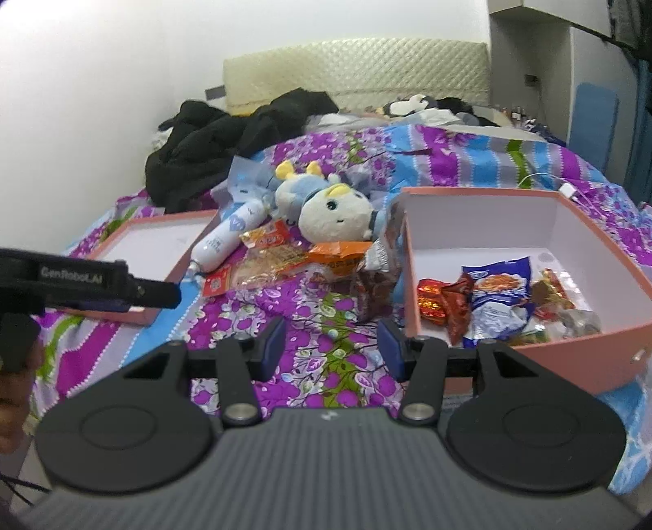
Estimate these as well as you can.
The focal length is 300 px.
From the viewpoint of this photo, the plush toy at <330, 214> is 50cm away.
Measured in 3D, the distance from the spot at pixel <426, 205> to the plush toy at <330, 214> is 16cm.
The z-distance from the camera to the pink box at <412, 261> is 30cm.
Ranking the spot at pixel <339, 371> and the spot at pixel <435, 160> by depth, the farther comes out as the spot at pixel <435, 160>.
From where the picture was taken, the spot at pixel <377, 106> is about 184cm away.
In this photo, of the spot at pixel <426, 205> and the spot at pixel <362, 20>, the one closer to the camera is the spot at pixel <426, 205>.
